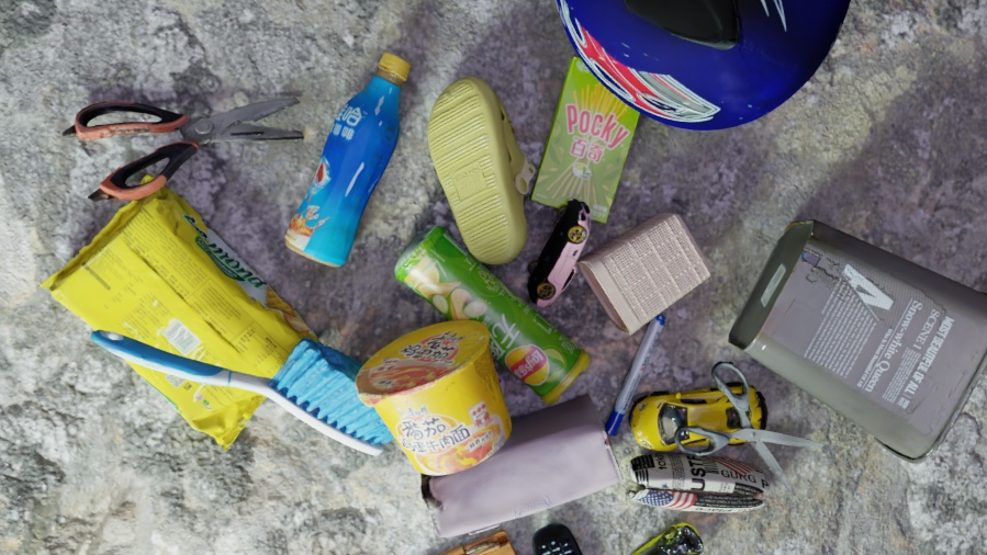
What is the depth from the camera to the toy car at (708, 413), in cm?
113.4
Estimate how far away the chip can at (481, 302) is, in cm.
106.0
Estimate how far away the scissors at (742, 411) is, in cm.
111.7
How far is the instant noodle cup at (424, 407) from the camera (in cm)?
100.1
